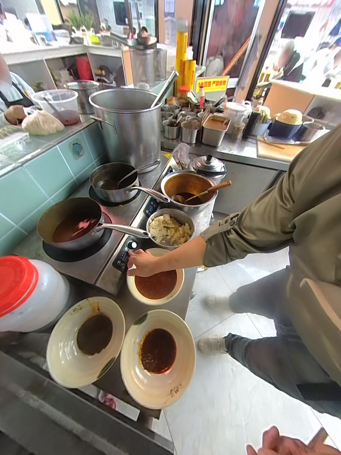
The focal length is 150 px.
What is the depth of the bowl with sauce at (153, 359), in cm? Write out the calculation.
Edges: (157, 309), (157, 409)
True size ~ 30.5 cm
Apparent size = 409 - 309 = 100 px
Distance = focal length * true size / apparent size = 150 * 30.5 / 100 = 45.8 cm
